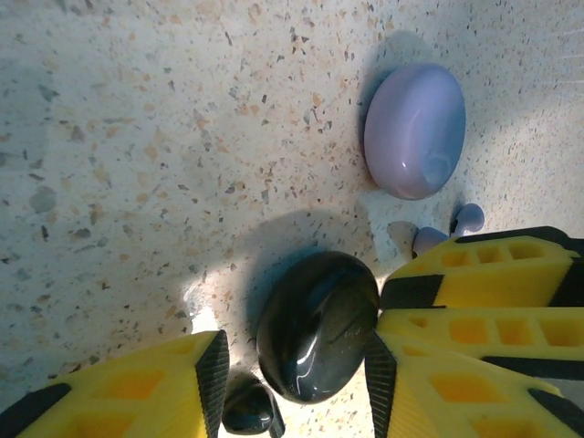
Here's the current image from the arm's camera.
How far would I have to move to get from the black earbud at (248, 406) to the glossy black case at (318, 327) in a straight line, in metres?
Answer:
0.035
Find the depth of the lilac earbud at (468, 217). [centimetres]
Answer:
18.8
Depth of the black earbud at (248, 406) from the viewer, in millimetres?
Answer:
108
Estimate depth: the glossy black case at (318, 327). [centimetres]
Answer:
10.1
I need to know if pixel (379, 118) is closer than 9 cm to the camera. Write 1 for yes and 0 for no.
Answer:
0
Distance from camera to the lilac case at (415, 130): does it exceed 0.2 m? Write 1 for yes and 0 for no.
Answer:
0
